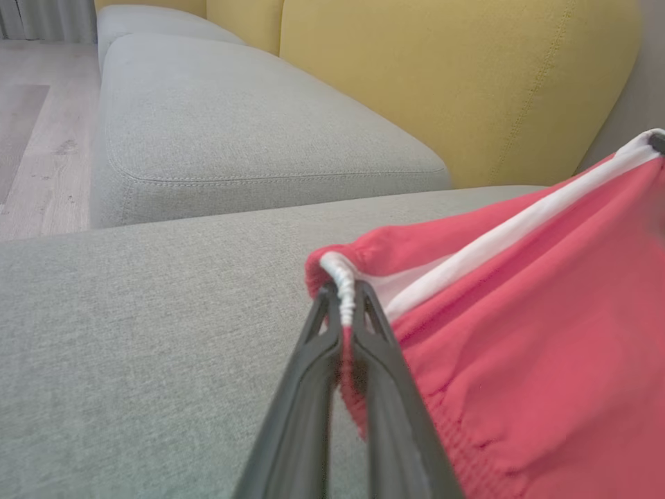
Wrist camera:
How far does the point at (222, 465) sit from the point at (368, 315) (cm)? 8.0 cm or so.
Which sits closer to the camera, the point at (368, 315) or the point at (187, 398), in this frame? The nearer one is the point at (368, 315).
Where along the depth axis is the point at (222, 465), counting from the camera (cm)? 11.7 cm from the camera.
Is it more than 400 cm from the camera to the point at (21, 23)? No
